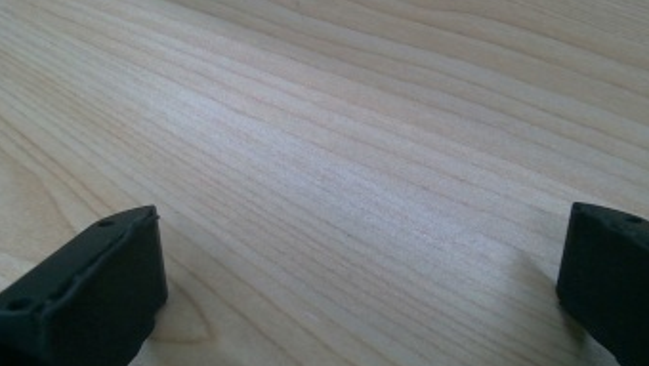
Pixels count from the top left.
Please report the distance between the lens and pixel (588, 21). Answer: around 137 mm
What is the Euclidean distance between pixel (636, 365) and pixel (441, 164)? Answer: around 62 mm
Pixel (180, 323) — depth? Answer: around 97 mm
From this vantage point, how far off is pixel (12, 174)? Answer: around 113 mm
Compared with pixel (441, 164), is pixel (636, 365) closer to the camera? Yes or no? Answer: yes
